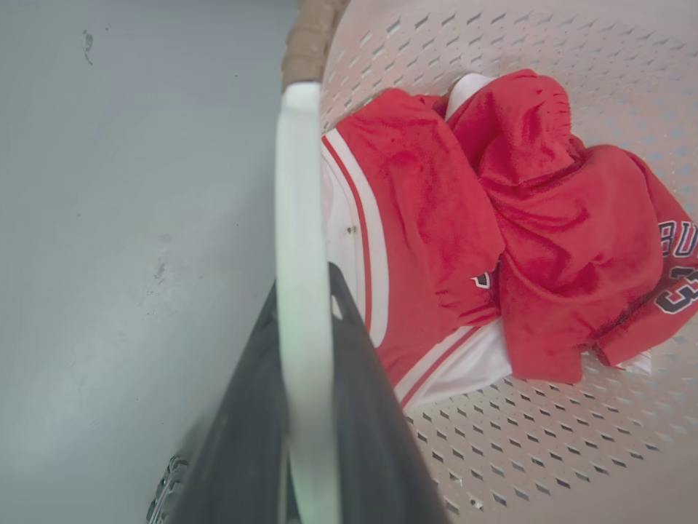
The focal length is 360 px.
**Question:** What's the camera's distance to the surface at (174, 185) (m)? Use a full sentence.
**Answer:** The camera sees the surface at (174, 185) at a depth of 0.414 m.

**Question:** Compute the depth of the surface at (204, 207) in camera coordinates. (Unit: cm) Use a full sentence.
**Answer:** The distance between the lens and the surface at (204, 207) is 42.5 cm.

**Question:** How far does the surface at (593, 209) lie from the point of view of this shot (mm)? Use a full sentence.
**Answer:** In camera coordinates, the surface at (593, 209) has a depth of 215 mm.

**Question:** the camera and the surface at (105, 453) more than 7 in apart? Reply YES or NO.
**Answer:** YES

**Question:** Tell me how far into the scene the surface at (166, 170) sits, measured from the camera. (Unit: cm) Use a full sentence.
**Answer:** From where the picture was taken, the surface at (166, 170) is about 41.0 cm away.

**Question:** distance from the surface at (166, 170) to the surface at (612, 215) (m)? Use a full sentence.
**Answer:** distance from the surface at (166, 170) to the surface at (612, 215) is roughly 0.430 m

